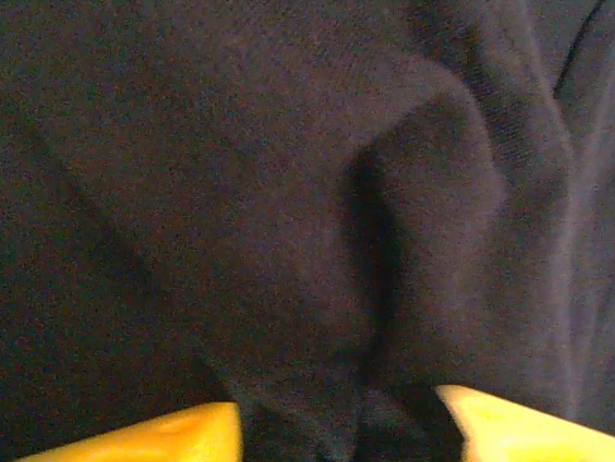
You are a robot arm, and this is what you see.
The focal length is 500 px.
Can you see whether the spot at pixel x=448, y=338 or the spot at pixel x=41, y=104 is farther from the camera? The spot at pixel x=448, y=338.
Depth of the spot at pixel x=155, y=429 from the viewer? About 3.0 in.
Under 7 in from the camera, the spot at pixel x=131, y=43? (yes/no) Yes.
Can you tell how far the spot at pixel x=27, y=9 is from the camera? About 2.7 in.
Give me the range from the camera to the spot at pixel x=288, y=8. About 3.2 in.
